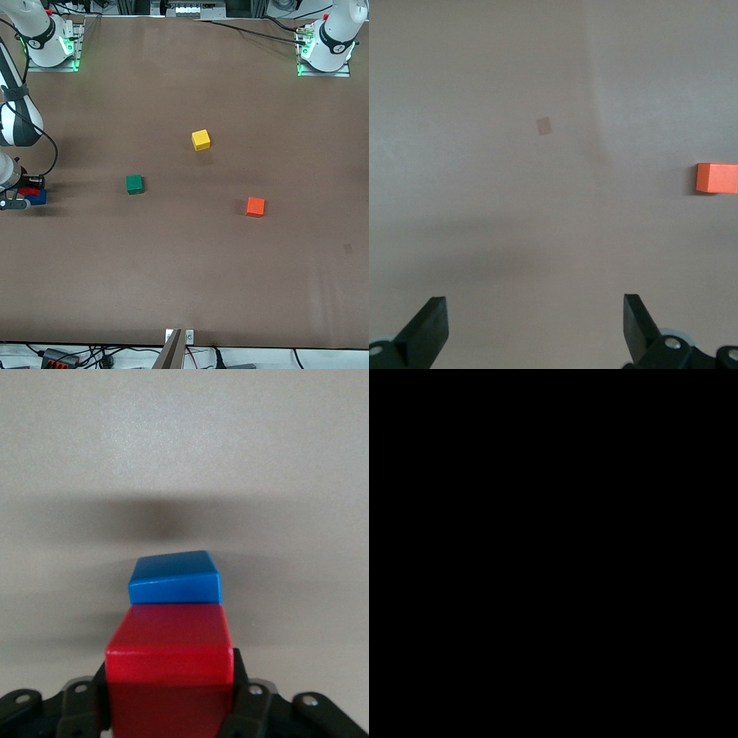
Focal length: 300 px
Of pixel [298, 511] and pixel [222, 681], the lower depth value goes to pixel [222, 681].
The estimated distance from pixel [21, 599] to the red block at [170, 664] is 13.9 cm.
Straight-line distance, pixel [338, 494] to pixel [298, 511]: 2.9 cm.
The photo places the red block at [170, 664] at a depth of 11.8 cm.
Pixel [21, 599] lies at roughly 20.7 cm from the camera.
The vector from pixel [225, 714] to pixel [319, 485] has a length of 15.4 cm.
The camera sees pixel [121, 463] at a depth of 18.7 cm.
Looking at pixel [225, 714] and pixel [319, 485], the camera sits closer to pixel [225, 714].
